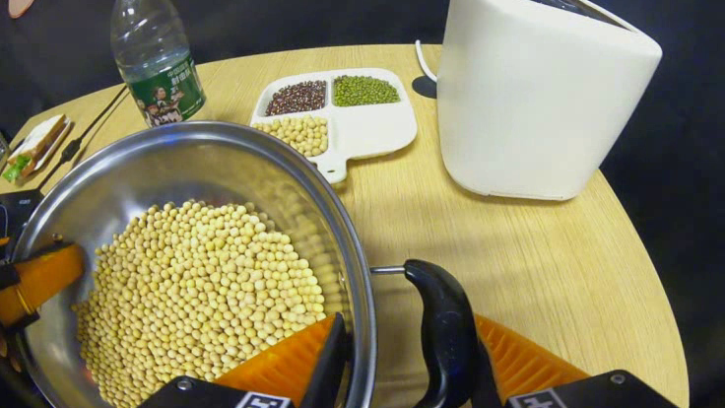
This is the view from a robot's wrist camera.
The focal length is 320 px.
[request] Report the depth value at the spot at (x=195, y=216).
[reply] around 0.226 m
[request] What's the straight distance from the spot at (x=274, y=373) over to the spot at (x=195, y=216)?
[reply] around 0.176 m
[request] The spot at (x=417, y=252) to the spot at (x=307, y=395), how far?
[reply] around 0.175 m
[request] Compute the depth of the spot at (x=292, y=275) in camera coordinates.
[reply] around 0.198 m
[request] I'd like the distance from the camera to the spot at (x=274, y=373).
[reply] around 0.089 m
[request] which one is more distant the spot at (x=324, y=372) or the spot at (x=417, y=252)
[reply] the spot at (x=417, y=252)
[request] Straight-line distance, the spot at (x=292, y=275) to the spot at (x=324, y=372)?
[reply] around 0.111 m
